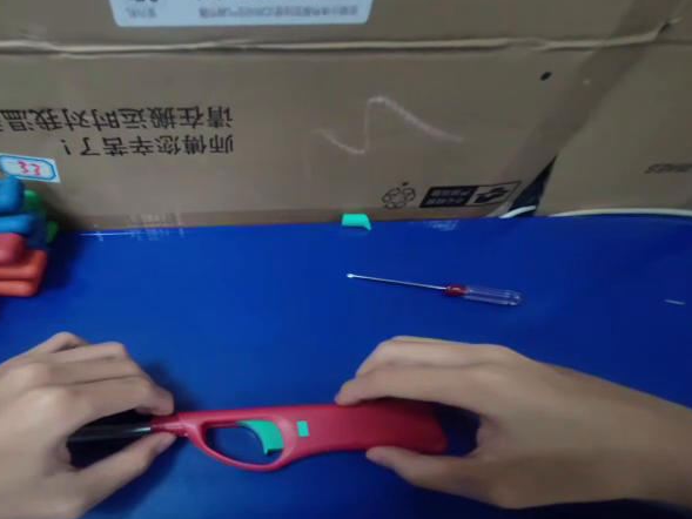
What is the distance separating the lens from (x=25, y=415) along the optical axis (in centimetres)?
10.1

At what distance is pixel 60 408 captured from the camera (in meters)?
0.108

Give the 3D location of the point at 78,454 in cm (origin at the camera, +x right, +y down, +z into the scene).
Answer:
(-11.6, 11.4, 12.9)

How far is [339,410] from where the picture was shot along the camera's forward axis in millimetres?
192

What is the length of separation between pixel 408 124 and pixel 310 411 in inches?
11.01

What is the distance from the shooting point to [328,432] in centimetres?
18.2

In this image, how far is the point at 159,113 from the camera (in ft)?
0.870

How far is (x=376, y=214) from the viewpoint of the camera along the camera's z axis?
40.0cm

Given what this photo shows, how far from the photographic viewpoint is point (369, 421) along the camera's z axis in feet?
0.636

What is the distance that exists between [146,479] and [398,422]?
5.32 inches

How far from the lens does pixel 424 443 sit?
0.641 feet

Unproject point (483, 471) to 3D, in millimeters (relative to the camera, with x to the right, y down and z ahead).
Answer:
(54, 111, 152)

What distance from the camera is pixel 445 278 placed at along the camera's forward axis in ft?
1.496

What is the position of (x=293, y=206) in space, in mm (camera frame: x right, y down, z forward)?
(-51, -64, 365)
